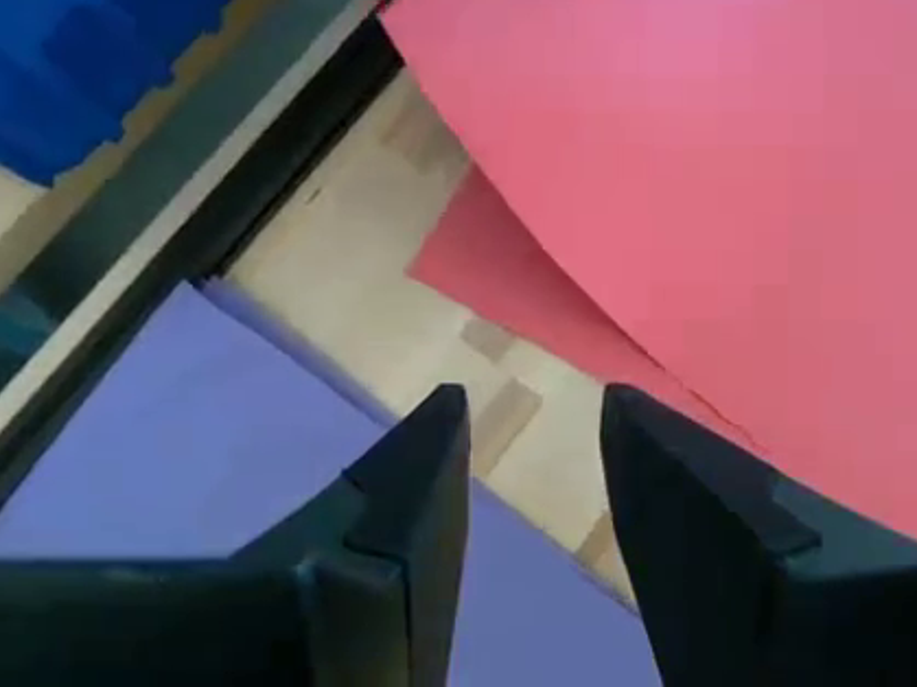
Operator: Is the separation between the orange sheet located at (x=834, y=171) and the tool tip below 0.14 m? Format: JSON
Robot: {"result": false}
